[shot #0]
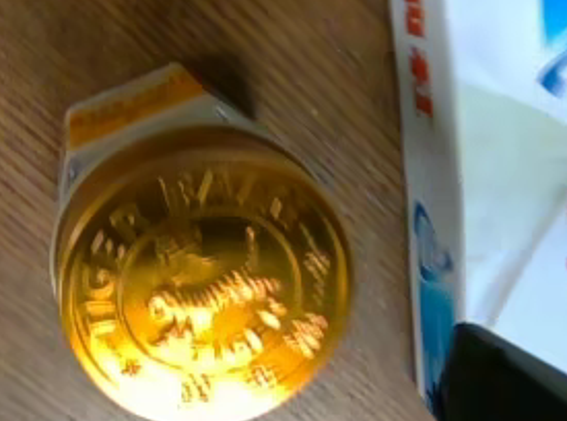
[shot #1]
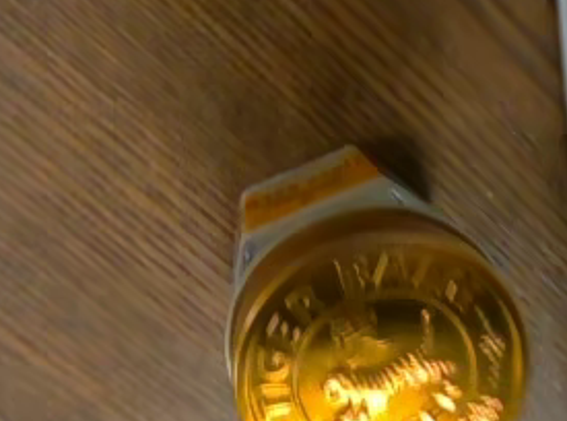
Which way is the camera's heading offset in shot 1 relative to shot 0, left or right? left
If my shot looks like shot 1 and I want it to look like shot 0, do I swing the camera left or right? right
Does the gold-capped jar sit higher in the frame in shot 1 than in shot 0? no
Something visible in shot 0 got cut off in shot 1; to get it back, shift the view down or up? down
